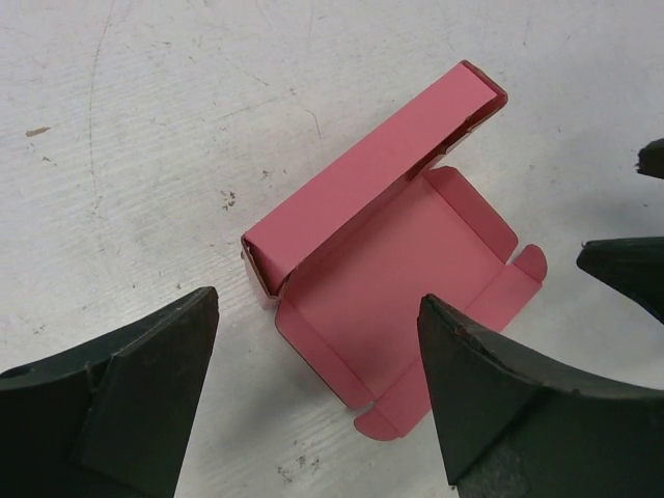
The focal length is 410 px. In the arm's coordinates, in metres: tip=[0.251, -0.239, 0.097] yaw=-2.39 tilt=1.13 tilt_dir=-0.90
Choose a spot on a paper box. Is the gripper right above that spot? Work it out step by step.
Paper box: pixel (384, 230)
Spot straight below the gripper: (296, 317)
Gap right in the picture: about 0.051 m
Gap up in the picture: about 0.053 m
Picture right, in the arm's axes = (cos(yaw), sin(yaw)) = (cos(-2.39), sin(-2.39)) = (-0.731, -0.683)
Picture up, in the arm's axes = (-sin(yaw), cos(yaw)) = (0.683, -0.731)
Move = gap right * picture right + gap up * picture up = 0.051 * (-0.731, -0.683) + 0.053 * (0.683, -0.731) = (-0.001, -0.074) m
Target = tip + move = (0.251, -0.239) + (-0.001, -0.074) = (0.250, -0.313) m
Distance to move = sqrt((-0.001)^2 + (-0.074)^2) = 0.074 m
Lined up (within 0.02 m)? 0.074 >= 0.02, so no
